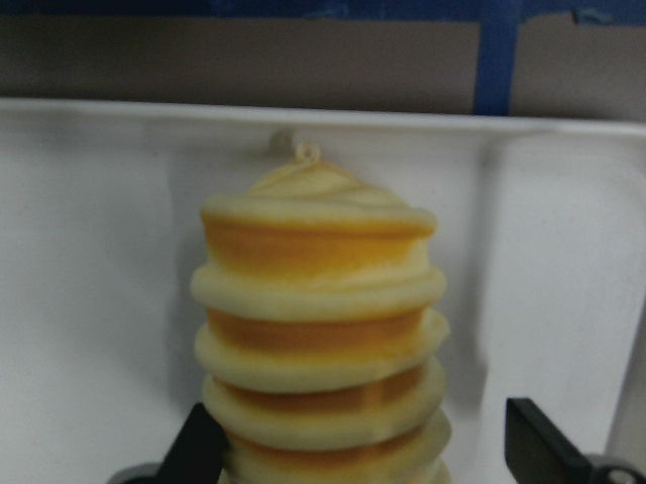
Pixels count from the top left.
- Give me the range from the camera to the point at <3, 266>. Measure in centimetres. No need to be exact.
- I'd say 15 centimetres.
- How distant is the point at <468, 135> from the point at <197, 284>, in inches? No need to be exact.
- It comes to 3 inches.
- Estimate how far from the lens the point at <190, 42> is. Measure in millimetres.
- I'd say 126 millimetres.
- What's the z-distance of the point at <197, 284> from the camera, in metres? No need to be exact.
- The point at <197, 284> sits about 0.11 metres away.
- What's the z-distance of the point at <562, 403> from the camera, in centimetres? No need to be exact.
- It's about 15 centimetres away.
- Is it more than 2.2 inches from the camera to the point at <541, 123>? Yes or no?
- yes
